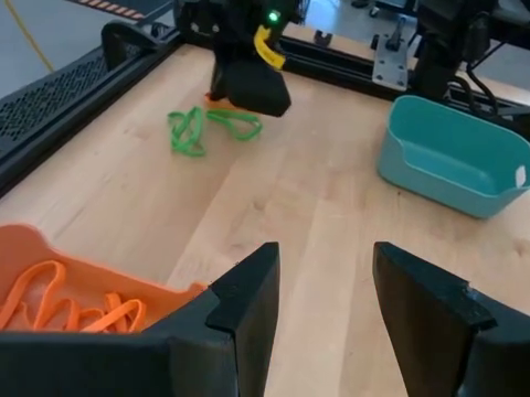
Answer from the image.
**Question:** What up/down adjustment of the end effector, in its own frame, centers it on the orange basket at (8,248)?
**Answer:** down: 0.046 m

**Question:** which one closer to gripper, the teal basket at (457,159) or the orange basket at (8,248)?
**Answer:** orange basket

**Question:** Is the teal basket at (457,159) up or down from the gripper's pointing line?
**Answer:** down

